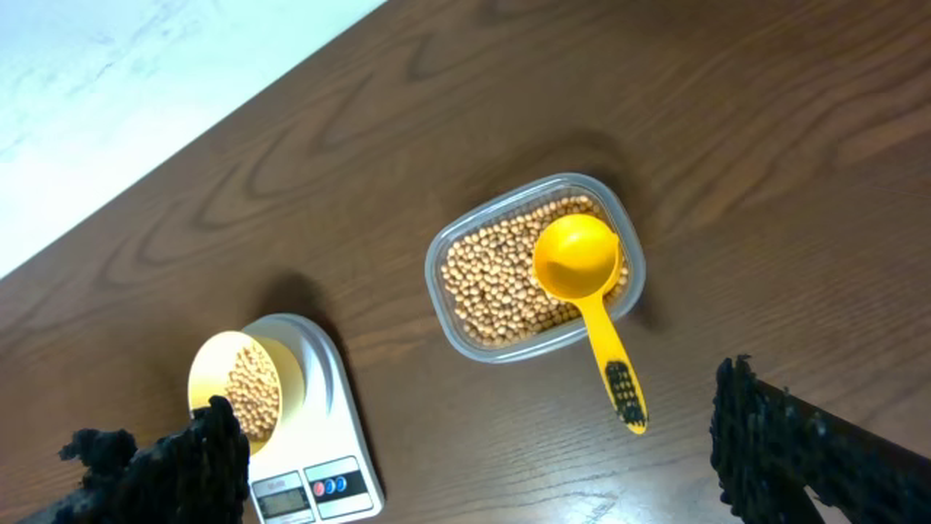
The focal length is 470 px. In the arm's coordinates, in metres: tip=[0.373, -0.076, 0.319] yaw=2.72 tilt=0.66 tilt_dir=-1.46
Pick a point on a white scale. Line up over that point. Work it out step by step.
White scale: pixel (312, 472)
Going straight down, the gripper lands at: (595, 354)
Offset right in the image ≈ -0.288 m
Offset up in the image ≈ -0.131 m
Image right, in the arm's axes = (cos(yaw), sin(yaw)) = (cos(2.72), sin(2.72)) = (-0.912, 0.409)
Image up, in the arm's axes = (-sin(yaw), cos(yaw)) = (-0.409, -0.912)
Move = offset right · image right + offset up · image up = -0.288 · (-0.912, 0.409) + (-0.131) · (-0.409, -0.912) = (0.316, 0.002) m
Target = tip + move = (0.373, -0.076) + (0.316, 0.002) = (0.689, -0.074) m
Length of the move = √(0.316² + 0.002²) = 0.316 m
Lined up before the move (within 0.02 m)? 0.316 ≥ 0.02, so no
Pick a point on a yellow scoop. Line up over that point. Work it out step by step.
Yellow scoop: pixel (576, 252)
Going straight down, the gripper lands at: (595, 354)
Offset right in the image ≈ -0.015 m
Offset up in the image ≈ 0.074 m
Image right, in the arm's axes = (cos(yaw), sin(yaw)) = (cos(2.72), sin(2.72)) = (-0.912, 0.409)
Image up, in the arm's axes = (-sin(yaw), cos(yaw)) = (-0.409, -0.912)
Move = offset right · image right + offset up · image up = -0.015 · (-0.912, 0.409) + 0.074 · (-0.409, -0.912) = (-0.017, -0.074) m
Target = tip + move = (0.373, -0.076) + (-0.017, -0.074) = (0.356, -0.150) m
Length of the move = √((-0.017)² + (-0.074)²) = 0.076 m
Lined up before the move (within 0.02 m)? 0.076 ≥ 0.02, so no
